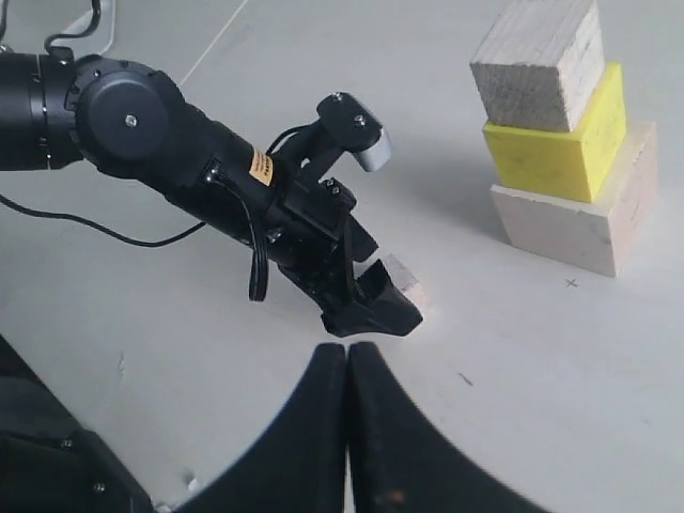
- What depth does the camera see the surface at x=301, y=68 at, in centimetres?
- I'd say 72.5 centimetres.
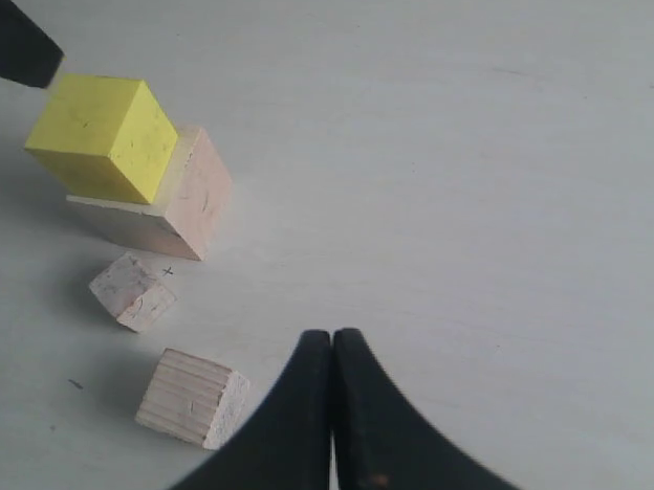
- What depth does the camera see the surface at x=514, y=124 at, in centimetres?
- I'd say 44.8 centimetres.
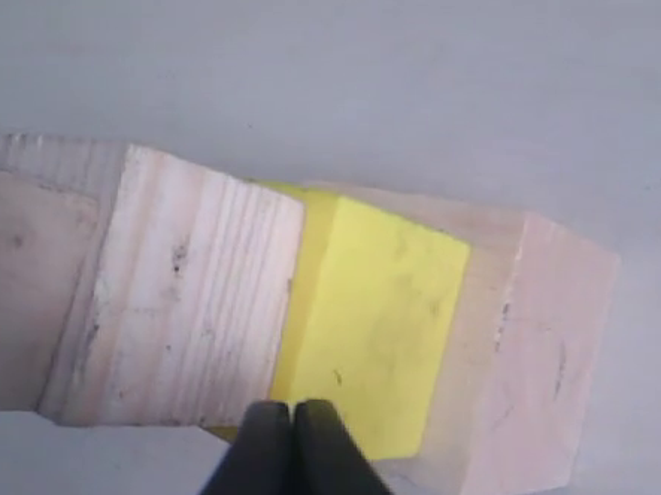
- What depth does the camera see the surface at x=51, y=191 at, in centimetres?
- I'd say 11.6 centimetres.
